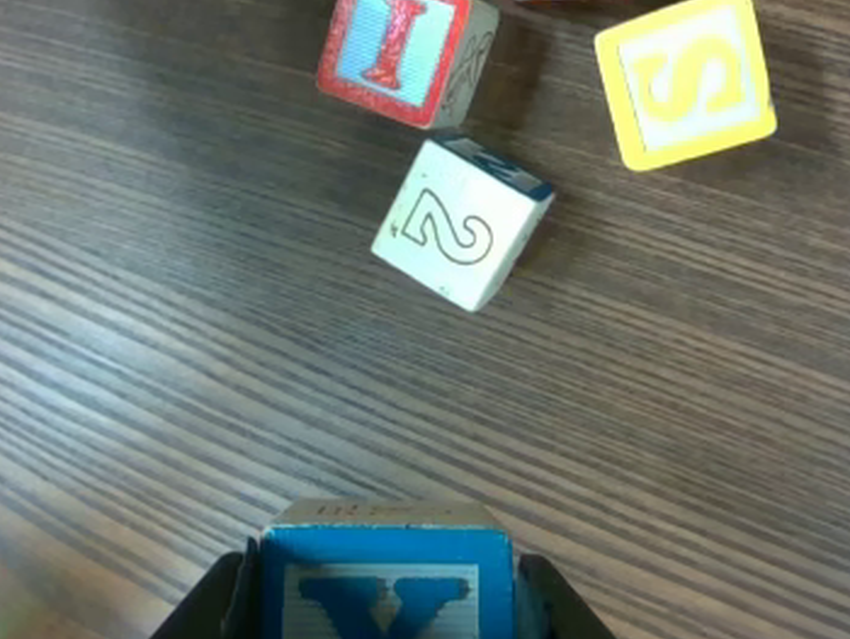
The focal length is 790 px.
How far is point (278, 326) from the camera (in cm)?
23.6
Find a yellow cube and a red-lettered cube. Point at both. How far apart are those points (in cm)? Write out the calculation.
Yellow cube: pixel (683, 74), depth ≈ 15.4 cm
Red-lettered cube: pixel (409, 40), depth ≈ 17.2 cm
Difference across the image ≈ 5.5 cm
Depth difference = 17.2 − 15.4 = 1.8 cm
Total distance = √(difference across the image² + depth difference²) = √(5.5² + 1.8²) = 5.8 cm
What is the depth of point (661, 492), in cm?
20.8
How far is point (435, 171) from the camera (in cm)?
17.7
